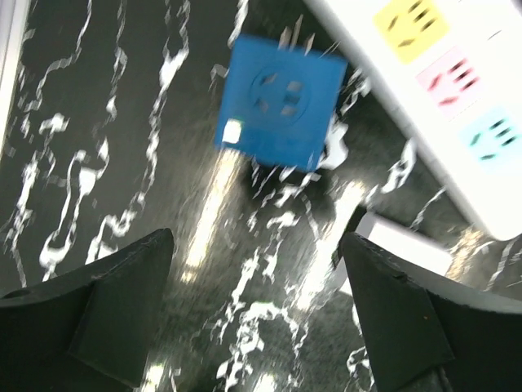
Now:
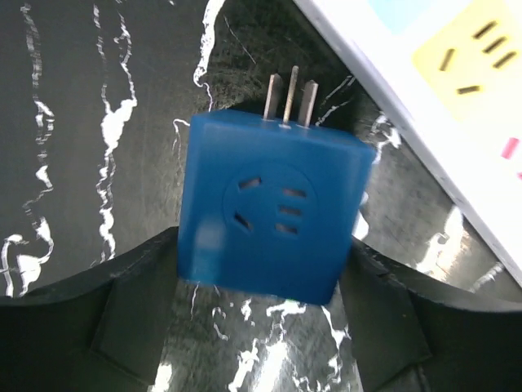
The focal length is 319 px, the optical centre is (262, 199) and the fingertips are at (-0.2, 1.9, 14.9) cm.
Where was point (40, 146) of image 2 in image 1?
[112, 85]
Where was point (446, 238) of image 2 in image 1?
[402, 167]
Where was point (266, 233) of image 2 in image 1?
[276, 114]
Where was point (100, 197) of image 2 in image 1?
[151, 126]
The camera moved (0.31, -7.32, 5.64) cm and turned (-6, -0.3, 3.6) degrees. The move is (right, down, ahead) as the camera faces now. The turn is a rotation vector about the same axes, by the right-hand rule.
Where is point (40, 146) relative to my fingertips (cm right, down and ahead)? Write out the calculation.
Match in image 1: (112, 85)
Lens distortion: small
Without the rotation = (112, 85) rotated by (6, 0.3, -3.6) degrees = (99, 56)
Disparity in y = 56 - 146 = -90 px
Pixels from centre = 56 - 199 = -143 px
Depth = (focal length × move down - pixels from centre × move ahead) / disparity = (319 × (-7.32) - (-143) × 5.64) / (-90) = (-2335.08 - (-806.52)) / (-90) = -1528.56 / (-90) = 17.0 cm
Right of the camera ≈ -12.0 cm
Down from the camera ≈ -2.8 cm
Offset = (right, down, depth) - fingertips = (-12.0, -2.8, 17.0) - (-0.2, 1.9, 14.9) = (-11.8, -4.7, 2.1) cm
Between the fingers? no
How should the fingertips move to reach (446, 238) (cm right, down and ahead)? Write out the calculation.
Match in image 1: (402, 167)
Lens distortion: small
Without the rotation = (402, 167) rotated by (6, 0.3, -3.6) degrees = (403, 124)
Disparity in y = 124 - 238 = -114 px
Pixels from centre = 124 - 199 = -75 px
Depth = (focal length × move down - pixels from centre × move ahead) / disparity = (319 × (-7.32) - (-75) × 5.64) / (-114) = (-2335.08 - (-423)) / (-114) = -1912.08 / (-114) = 16.8 cm
Right of the camera = (x - centre x) × depth / focal length = (446 - 262) × 16.8 / 319 = 9.7 cm
Down from the camera = (y - centre y) × depth / focal length = (238 - 199) × 16.8 / 319 = 2.1 cm
Offset = (right, down, depth) - fingertips = (9.7, 2.1, 16.8) - (-0.2, 1.9, 14.9) = (9.9, 0.2, 1.9) cm
Between the fingers? no
